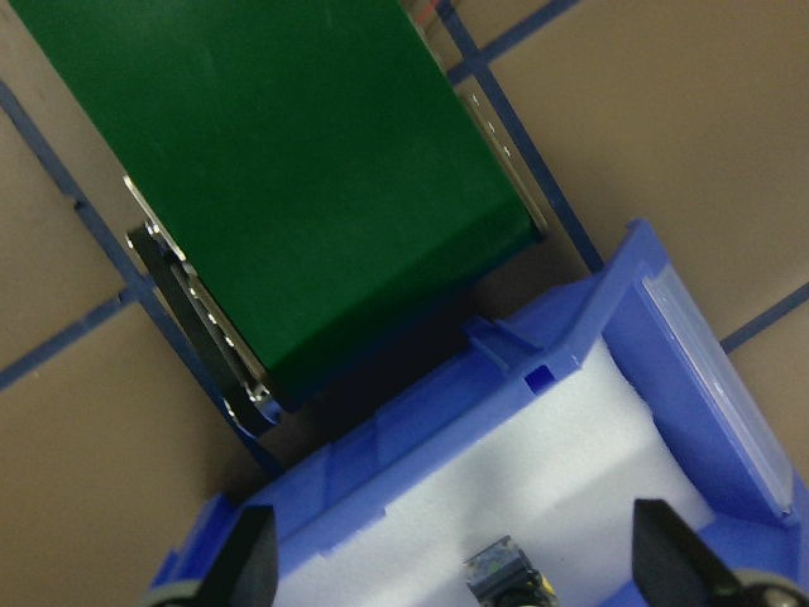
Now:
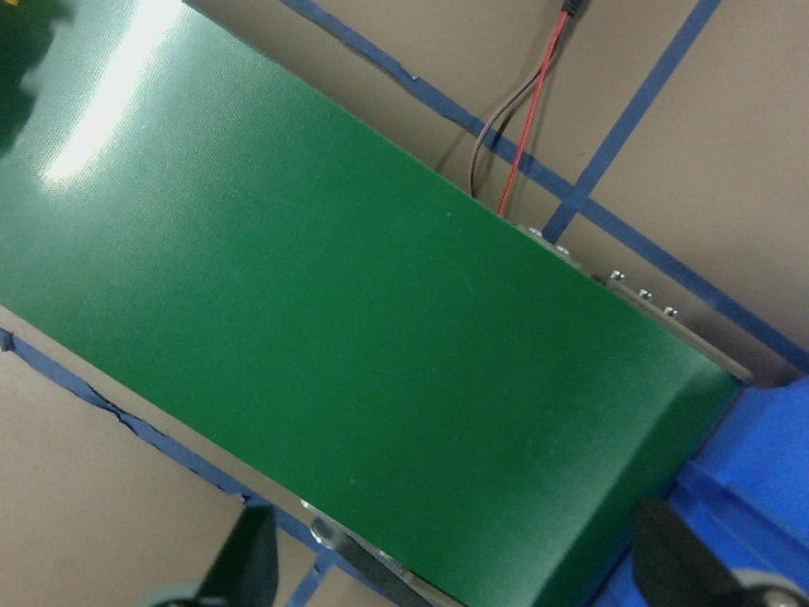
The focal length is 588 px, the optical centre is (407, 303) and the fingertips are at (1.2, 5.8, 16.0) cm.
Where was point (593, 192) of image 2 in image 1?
[493, 64]
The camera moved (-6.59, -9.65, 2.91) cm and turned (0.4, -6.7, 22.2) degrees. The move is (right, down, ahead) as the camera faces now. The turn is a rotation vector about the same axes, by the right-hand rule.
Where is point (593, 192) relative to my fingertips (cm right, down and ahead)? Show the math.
Same point in image 1: (493, 64)
Lens distortion: small
With the camera's turn undone = (493, 64) rotated by (-0.4, 6.7, -22.2) degrees = (464, 37)
Parallax in y = 37 − 192 = -155 px
Pixels from centre = 37 − 303 = -266 px
Depth = (focal length × move down − pixels from centre × move ahead) ÷ parallax = (588 × (-9.65) − (-266) × 2.91) ÷ (-155) = (-5674.2 − (-774.06)) ÷ (-155) = -4900.14 ÷ (-155) = 31.6 cm
Right of the camera = (x − centre x) × depth ÷ focal length = (593 − 407) × 31.6 ÷ 588 = 10.0 cm
Down from the camera = (y − centre y) × depth ÷ focal length = (192 − 303) × 31.6 ÷ 588 = -6.0 cm
From the fingertips = (right, down, depth) − fingertips = (10.0, -6.0, 31.6) − (1.2, 5.8, 16.0) = (8.8, -11.8, 15.6) cm
If I closed now, would that point be between the fingertips? no
